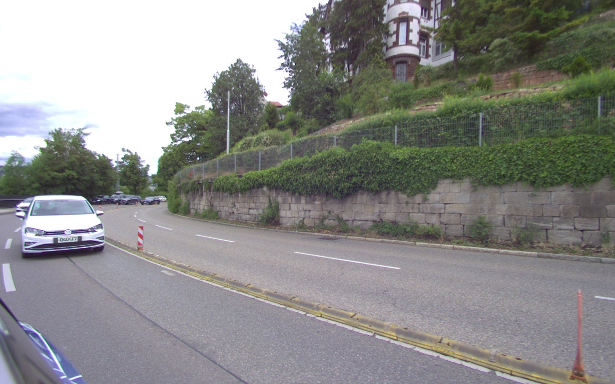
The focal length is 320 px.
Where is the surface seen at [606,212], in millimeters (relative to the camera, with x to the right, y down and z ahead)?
(6828, 485, 7192)

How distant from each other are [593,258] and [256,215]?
12.6 m

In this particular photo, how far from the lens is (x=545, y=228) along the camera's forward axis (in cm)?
791

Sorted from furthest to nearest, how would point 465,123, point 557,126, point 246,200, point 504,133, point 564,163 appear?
1. point 246,200
2. point 465,123
3. point 504,133
4. point 557,126
5. point 564,163

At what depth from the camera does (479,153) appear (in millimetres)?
8925

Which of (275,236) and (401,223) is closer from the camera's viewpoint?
(401,223)

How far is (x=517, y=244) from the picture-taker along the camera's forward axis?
8.16 m

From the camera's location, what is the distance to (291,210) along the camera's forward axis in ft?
46.3

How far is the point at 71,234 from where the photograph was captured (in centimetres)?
908

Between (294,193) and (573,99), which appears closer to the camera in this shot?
(573,99)

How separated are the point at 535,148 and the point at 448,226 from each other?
2.92 m

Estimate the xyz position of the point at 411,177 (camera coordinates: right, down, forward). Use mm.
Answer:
(3418, -401, 10085)

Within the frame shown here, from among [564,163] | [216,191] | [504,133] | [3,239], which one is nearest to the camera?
[564,163]

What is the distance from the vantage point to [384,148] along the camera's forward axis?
10506 millimetres

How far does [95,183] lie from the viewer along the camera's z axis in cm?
5066

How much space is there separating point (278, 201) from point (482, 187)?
27.9 ft

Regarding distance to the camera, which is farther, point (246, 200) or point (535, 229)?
point (246, 200)

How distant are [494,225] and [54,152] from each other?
57.4 meters

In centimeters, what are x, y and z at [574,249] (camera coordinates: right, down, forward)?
(629, 132, 740)

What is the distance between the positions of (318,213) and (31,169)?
4692 cm

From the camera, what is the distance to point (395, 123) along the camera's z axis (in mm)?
11039

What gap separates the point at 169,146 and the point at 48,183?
1675 cm

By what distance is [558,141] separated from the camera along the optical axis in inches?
306
